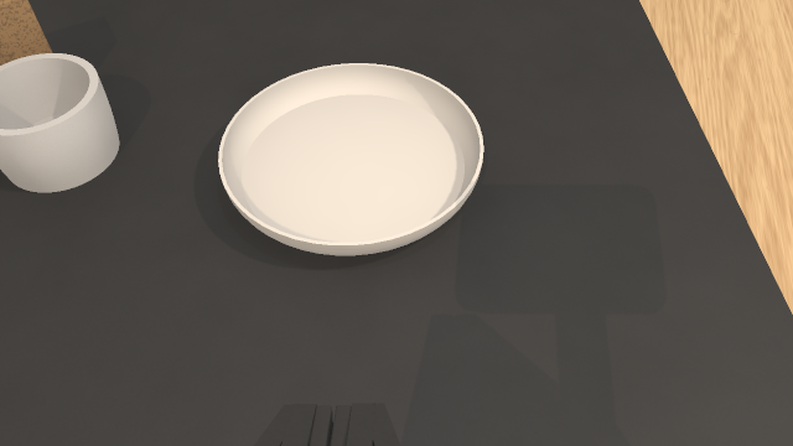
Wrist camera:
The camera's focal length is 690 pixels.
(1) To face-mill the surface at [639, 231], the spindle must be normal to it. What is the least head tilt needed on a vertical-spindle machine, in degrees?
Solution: 0
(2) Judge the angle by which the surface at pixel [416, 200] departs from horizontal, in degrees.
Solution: 0
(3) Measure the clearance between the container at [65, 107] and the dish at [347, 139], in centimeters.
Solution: 5
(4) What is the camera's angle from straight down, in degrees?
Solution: 41
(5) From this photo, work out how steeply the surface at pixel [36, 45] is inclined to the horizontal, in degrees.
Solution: 90
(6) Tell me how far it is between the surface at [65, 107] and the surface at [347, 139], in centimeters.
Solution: 12
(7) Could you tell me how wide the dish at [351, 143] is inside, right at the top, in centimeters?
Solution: 10
